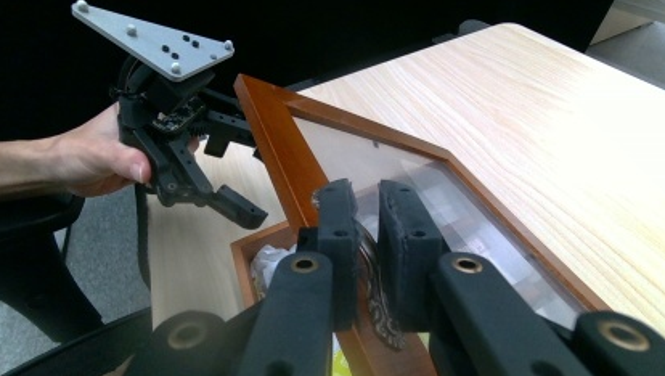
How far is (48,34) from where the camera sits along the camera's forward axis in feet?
2.375

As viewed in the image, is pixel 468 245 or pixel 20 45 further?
pixel 20 45

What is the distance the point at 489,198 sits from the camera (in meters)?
0.281

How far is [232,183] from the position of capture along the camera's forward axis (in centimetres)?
40.3

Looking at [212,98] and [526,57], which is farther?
[526,57]

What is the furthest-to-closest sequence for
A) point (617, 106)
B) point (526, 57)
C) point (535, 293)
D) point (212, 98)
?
1. point (526, 57)
2. point (617, 106)
3. point (212, 98)
4. point (535, 293)

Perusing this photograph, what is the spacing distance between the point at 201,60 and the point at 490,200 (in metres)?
0.238

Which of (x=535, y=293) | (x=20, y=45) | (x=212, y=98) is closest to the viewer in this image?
(x=535, y=293)

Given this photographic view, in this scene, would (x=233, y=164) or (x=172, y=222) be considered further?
(x=233, y=164)

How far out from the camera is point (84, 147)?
0.844 feet

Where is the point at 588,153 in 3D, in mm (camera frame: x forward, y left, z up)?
(361, -268, 36)

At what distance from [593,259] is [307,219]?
0.281 meters

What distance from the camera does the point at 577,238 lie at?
29.8 centimetres

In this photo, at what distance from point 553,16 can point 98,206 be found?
180.6 centimetres

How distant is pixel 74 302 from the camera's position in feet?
1.485

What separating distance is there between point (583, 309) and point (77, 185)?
1.233ft

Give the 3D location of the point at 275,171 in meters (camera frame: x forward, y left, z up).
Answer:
(0.151, 0.025, 0.007)

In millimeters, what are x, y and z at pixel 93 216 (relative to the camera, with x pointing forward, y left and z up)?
(1378, 945, -111)

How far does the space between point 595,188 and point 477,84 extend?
20.3 centimetres

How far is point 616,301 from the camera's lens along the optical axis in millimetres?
260

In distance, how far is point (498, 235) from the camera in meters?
0.260

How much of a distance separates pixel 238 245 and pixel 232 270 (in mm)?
63

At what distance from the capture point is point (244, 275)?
25.6 centimetres
